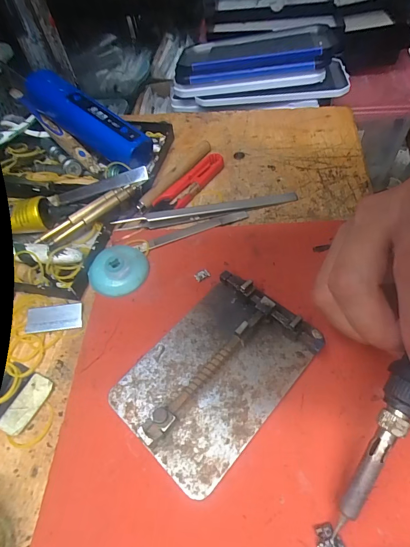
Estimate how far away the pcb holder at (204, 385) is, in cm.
19.7
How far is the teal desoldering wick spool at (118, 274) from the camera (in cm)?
24.7
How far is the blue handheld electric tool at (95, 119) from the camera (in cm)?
31.1
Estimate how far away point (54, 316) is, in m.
0.23
